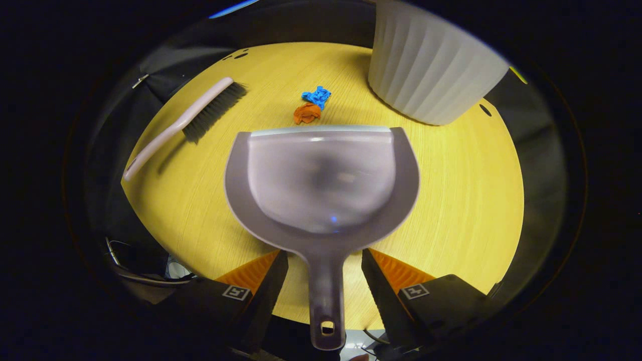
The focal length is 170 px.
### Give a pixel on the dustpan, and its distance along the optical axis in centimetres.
x=323, y=183, 17.0 centimeters

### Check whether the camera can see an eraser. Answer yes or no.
No

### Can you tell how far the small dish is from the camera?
Not in view

